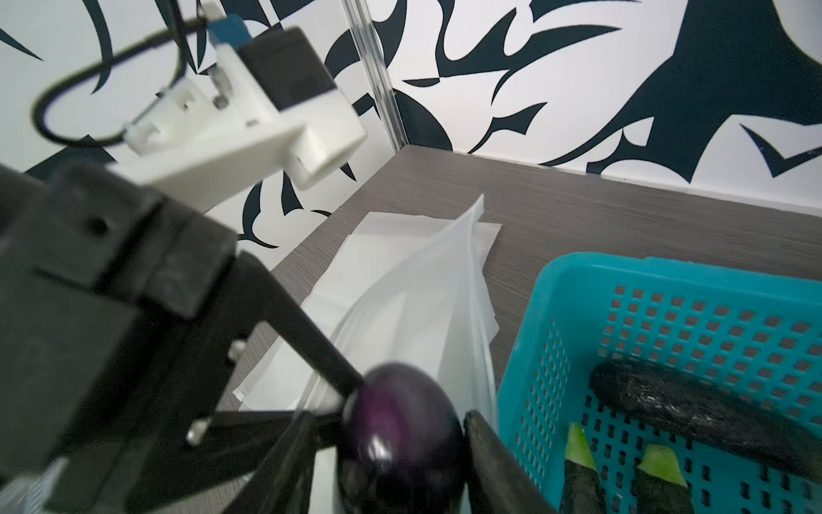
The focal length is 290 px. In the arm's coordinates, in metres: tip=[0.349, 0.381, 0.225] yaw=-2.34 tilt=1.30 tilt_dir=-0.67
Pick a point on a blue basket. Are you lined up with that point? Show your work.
Blue basket: pixel (622, 272)
Where the gripper would land, going straight down: below the picture
Error right in the picture ≈ 0.136 m
Error up in the picture ≈ 0.112 m
Picture right, in the arm's axes = (cos(yaw), sin(yaw)) = (cos(-2.34), sin(-2.34)) = (-0.696, -0.718)
Picture up, in the arm's axes = (-sin(yaw), cos(yaw)) = (0.718, -0.696)
Move = error right · picture right + error up · picture up = 0.136 · (-0.696, -0.718) + 0.112 · (0.718, -0.696) = (-0.014, -0.176) m
Goal = tip + move = (0.349, 0.381) + (-0.014, -0.176) = (0.335, 0.205) m
Distance to move = √((-0.014)² + (-0.176)²) = 0.177 m
Lined up (within 0.02 m)? 0.177 ≥ 0.02, so no
